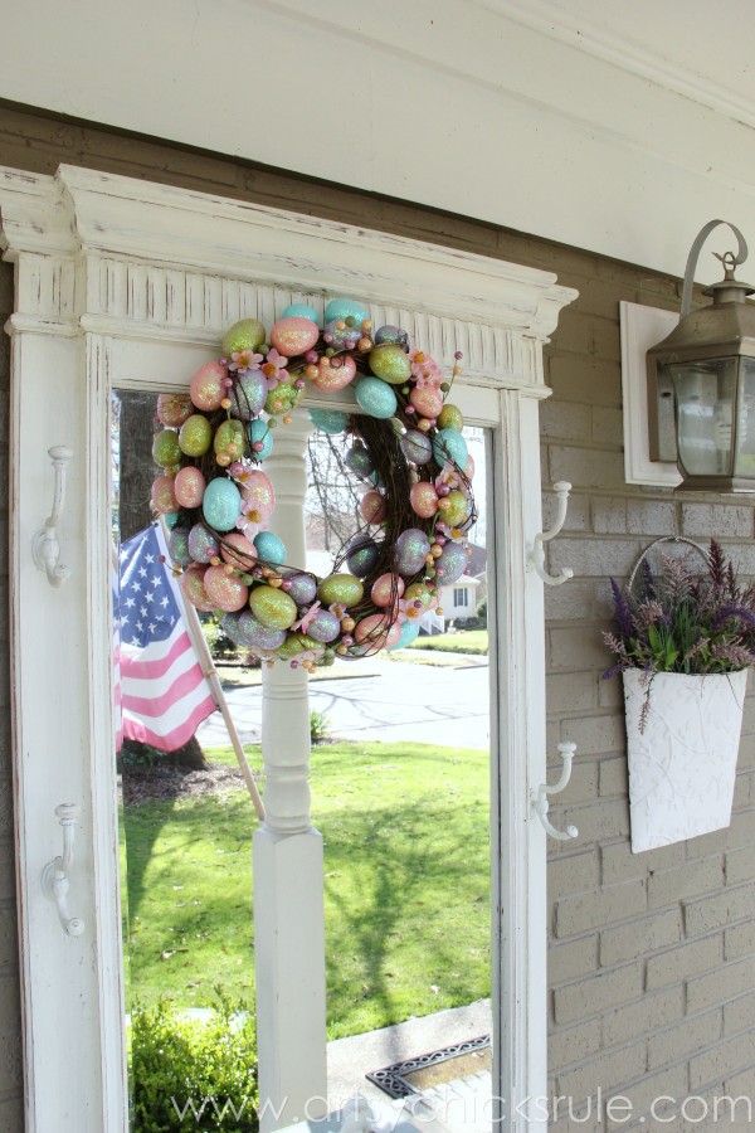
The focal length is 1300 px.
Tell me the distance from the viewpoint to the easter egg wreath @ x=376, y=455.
~1.75 meters

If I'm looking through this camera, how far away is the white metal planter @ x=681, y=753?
~2.06 meters

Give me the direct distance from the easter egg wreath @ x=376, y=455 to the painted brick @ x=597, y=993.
~0.91 meters

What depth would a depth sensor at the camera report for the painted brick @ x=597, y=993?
~1.99 meters

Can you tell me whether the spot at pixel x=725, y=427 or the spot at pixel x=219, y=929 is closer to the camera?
the spot at pixel x=219, y=929

